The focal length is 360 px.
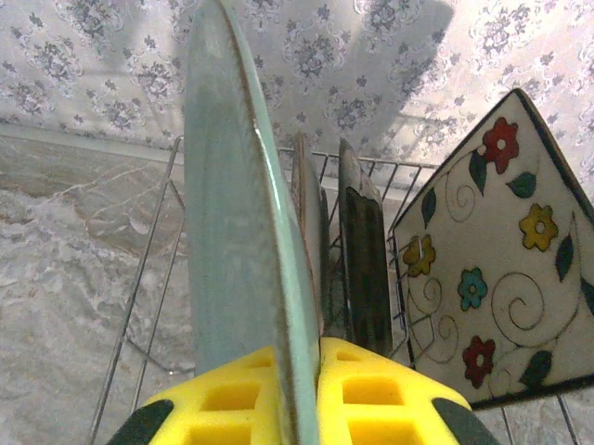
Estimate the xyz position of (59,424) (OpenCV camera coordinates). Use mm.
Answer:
(-204, 173, 308)

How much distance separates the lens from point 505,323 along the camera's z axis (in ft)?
0.87

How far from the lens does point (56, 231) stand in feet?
1.32

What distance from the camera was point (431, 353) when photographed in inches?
13.33

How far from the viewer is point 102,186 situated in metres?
0.44

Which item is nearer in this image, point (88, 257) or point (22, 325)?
point (22, 325)

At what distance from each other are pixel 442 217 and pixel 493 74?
6.62 inches

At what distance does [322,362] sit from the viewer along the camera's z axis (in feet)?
0.26

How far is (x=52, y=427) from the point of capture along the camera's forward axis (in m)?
0.31

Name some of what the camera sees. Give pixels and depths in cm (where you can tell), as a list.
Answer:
- round plate [232, 213]
- square plate [501, 278]: 27.7 cm

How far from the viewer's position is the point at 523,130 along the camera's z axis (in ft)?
0.89

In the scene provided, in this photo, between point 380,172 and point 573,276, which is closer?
point 573,276

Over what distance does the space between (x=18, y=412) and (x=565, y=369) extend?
41.6 cm

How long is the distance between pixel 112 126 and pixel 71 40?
4.64 inches

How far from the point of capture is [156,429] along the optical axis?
0.182ft

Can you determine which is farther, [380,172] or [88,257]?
[380,172]

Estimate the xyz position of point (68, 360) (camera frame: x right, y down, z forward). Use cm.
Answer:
(-21.5, 12.8, 33.5)

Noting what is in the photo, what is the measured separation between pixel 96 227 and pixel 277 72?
0.27 meters
